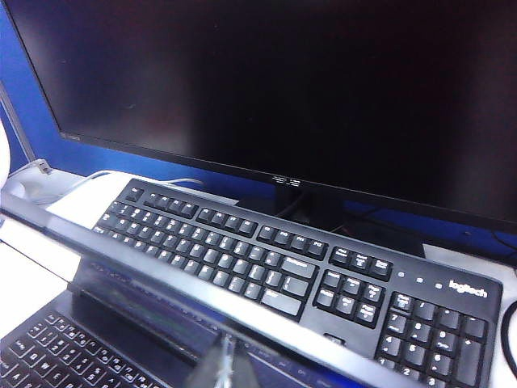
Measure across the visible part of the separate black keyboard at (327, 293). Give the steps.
Actual span: about 43.3 cm
Edge pixels: (94, 226), (493, 342)
Span in pixels = sqrt((493 - 94)^2 + (342 - 226)^2) = 416 px
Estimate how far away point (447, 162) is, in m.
0.254
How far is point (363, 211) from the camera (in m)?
0.471
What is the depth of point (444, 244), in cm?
45.1
